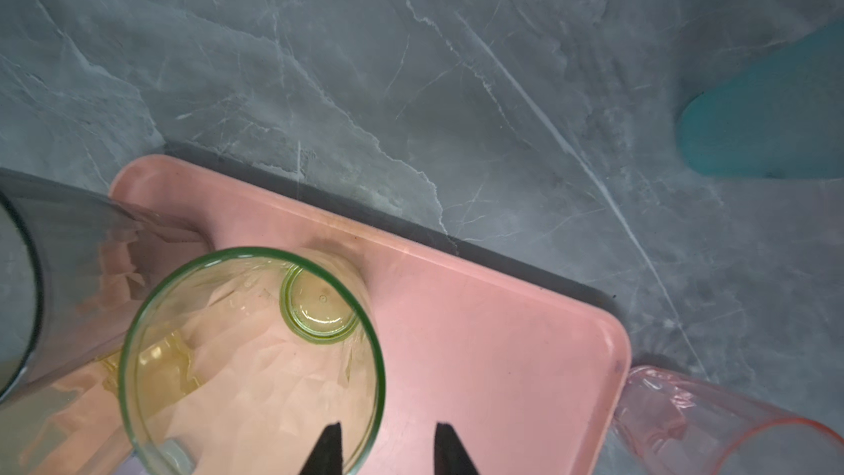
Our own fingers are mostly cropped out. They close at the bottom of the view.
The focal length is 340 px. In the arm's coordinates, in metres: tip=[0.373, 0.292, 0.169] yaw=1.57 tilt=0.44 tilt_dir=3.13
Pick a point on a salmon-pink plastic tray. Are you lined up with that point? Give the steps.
Salmon-pink plastic tray: at (509, 361)
Spot straight below the gripper: (380, 417)
Gap right in the image ≈ 0.097 m
Gap up in the image ≈ -0.027 m (measured parallel to the ground, though from here the point appears above the landing spot)
Image right, in the arm's axes = (cos(yaw), sin(yaw)) = (cos(1.57), sin(1.57)) = (0.001, 1.000)
Image up, in the arm's axes = (-sin(yaw), cos(yaw)) = (-1.000, 0.001)
Move = gap right × image right + gap up × image up = 0.097 × (0.001, 1.000) + (-0.027) × (-1.000, 0.001) = (0.027, 0.097) m
New position = tip + move = (0.373, 0.292) + (0.027, 0.097) = (0.400, 0.389) m
Length of the move = √(0.027² + 0.097²) = 0.101 m
Lined up (within 0.02 m)? 0.101 ≥ 0.02, so no
